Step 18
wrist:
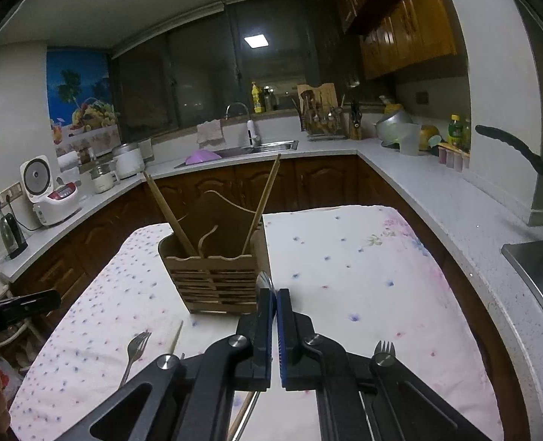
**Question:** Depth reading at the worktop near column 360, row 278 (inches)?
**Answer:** 14.8 inches

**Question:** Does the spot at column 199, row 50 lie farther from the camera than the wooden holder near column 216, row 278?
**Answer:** yes

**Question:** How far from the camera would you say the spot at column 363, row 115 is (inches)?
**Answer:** 60.5 inches

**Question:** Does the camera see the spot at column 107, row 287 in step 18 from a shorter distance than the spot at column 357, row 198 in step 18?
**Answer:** yes

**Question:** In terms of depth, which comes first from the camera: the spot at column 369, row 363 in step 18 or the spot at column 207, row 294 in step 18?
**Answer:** the spot at column 369, row 363 in step 18

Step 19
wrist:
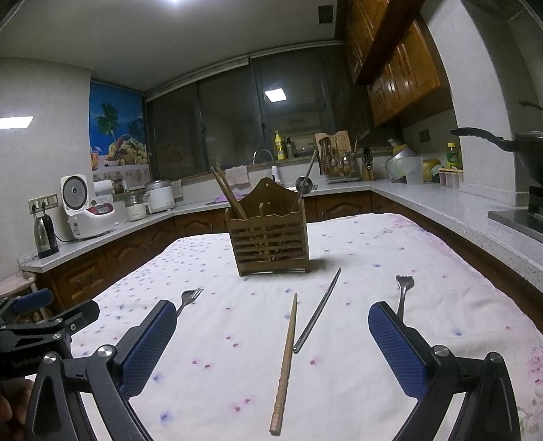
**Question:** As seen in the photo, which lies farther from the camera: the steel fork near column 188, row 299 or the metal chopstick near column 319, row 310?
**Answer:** the steel fork

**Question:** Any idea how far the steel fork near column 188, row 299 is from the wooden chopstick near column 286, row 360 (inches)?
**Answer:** 9.1 inches

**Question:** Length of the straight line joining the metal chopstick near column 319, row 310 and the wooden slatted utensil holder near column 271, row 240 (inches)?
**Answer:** 6.8 inches

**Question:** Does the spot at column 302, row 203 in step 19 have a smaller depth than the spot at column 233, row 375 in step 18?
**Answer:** no

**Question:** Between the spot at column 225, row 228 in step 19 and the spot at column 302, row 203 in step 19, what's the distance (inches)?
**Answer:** 49.4 inches

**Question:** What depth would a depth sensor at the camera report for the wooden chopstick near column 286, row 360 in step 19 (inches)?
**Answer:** 8.3 inches

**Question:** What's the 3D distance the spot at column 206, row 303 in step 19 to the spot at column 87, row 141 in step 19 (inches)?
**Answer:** 74.4 inches

